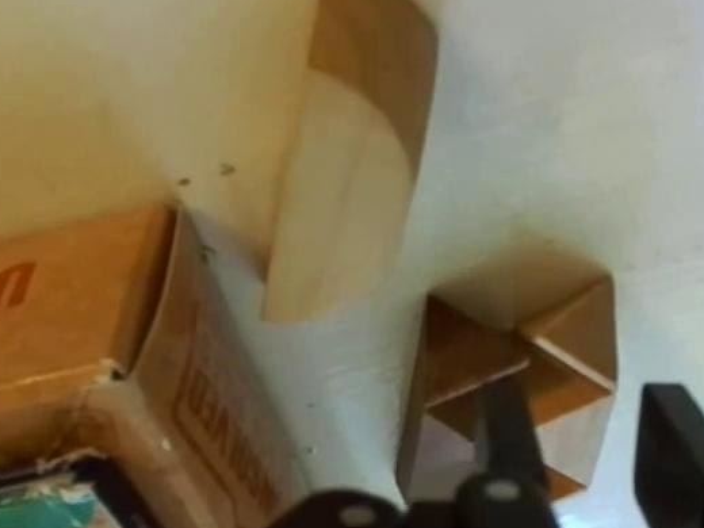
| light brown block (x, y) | column 351, row 153 |
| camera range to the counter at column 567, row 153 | 20 centimetres. |
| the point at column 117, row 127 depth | 20 centimetres. |
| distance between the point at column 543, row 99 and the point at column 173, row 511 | 11 centimetres. |
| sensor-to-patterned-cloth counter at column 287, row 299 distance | Not in the image. |
